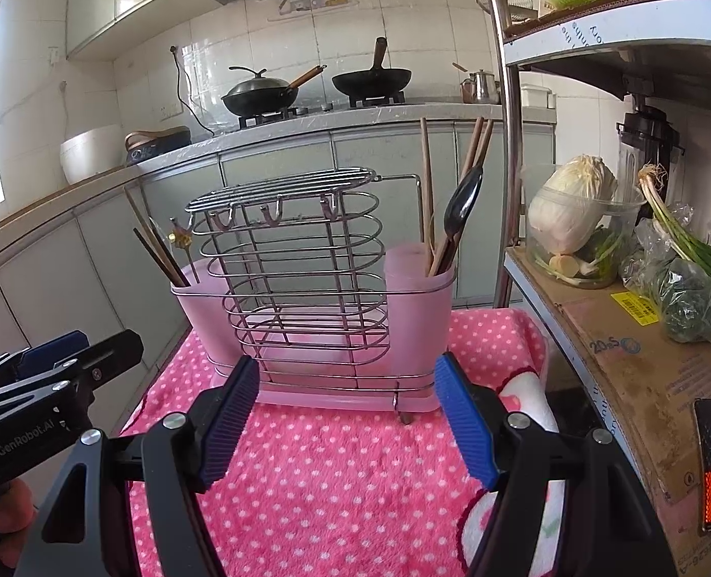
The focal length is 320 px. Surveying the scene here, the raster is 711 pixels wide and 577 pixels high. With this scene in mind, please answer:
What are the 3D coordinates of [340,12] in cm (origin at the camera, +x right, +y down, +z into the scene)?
(-6.2, -129.4, 105.6)

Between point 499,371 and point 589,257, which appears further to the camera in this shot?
point 589,257

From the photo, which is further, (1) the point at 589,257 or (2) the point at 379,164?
(2) the point at 379,164

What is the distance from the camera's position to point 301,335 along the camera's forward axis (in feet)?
1.206

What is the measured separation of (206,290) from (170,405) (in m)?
0.194

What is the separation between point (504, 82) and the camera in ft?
1.359

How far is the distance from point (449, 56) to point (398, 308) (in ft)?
4.884

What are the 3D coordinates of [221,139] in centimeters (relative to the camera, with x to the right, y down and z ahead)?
(-44.1, -49.0, 89.1)

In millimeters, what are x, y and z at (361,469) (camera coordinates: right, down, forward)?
(6, 171, 262)

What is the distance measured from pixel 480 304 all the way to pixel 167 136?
1.419 metres

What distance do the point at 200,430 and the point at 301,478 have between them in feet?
0.760

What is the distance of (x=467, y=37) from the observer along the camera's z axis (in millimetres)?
1079

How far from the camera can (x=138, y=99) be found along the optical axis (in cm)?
124.2

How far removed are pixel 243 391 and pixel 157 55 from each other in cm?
196.4

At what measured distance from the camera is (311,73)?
35.56 inches

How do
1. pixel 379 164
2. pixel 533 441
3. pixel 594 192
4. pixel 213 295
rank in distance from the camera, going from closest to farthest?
pixel 533 441 → pixel 213 295 → pixel 594 192 → pixel 379 164

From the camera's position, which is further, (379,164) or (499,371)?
(379,164)

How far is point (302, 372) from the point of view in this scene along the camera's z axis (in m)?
0.329

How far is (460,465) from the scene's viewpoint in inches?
9.75

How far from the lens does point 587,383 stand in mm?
294

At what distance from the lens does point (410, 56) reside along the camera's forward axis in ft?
3.827

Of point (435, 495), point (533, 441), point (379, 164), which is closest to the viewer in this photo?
point (533, 441)

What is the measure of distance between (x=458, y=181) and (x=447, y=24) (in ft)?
3.007
